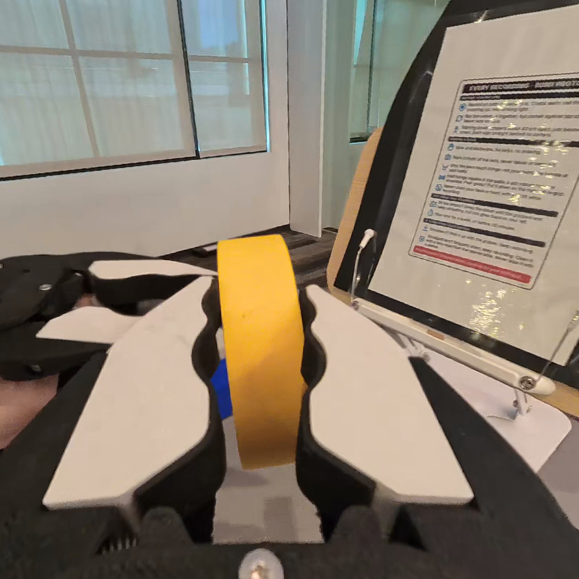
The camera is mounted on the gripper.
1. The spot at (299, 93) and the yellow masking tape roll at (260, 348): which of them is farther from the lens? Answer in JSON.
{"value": "spot at (299, 93)"}
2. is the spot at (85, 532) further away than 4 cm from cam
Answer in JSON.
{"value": true}
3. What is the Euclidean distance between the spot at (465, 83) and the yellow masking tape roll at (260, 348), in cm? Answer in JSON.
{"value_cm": 40.2}
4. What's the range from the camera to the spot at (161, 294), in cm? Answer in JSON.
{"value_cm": 22.5}
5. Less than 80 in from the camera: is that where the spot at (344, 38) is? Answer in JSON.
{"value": false}
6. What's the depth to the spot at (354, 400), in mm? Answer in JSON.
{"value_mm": 81}
